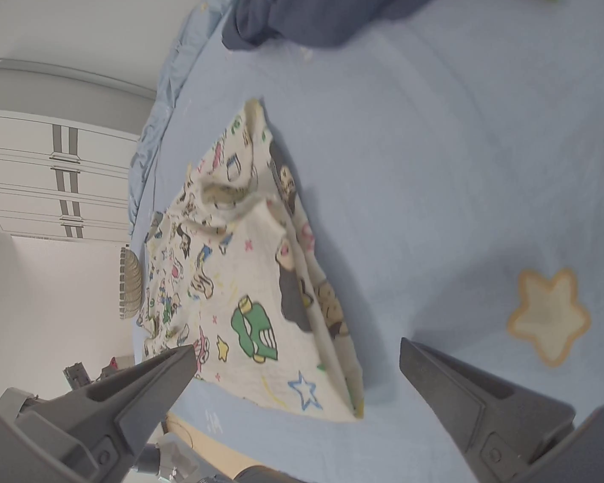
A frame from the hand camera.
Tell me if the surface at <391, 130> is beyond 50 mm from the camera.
Yep
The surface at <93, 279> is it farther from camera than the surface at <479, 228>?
Yep
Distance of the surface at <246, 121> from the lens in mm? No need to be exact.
204 mm
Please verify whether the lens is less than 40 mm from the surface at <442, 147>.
Nope
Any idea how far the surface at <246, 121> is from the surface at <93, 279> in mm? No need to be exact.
2915 mm
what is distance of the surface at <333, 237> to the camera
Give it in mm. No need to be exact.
128 mm
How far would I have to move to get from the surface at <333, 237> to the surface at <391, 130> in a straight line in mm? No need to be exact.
67 mm
